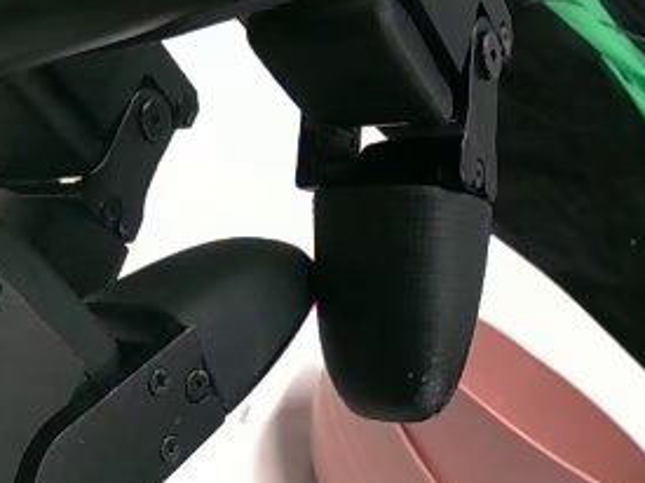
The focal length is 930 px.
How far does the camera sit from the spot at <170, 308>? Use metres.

0.115 m

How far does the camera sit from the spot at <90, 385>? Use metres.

0.100 m

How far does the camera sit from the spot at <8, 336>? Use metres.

0.090 m

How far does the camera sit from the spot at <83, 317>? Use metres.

0.100 m

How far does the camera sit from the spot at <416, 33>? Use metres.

0.122 m

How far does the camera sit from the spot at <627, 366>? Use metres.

0.666 m

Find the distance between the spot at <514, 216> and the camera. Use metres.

0.980 m

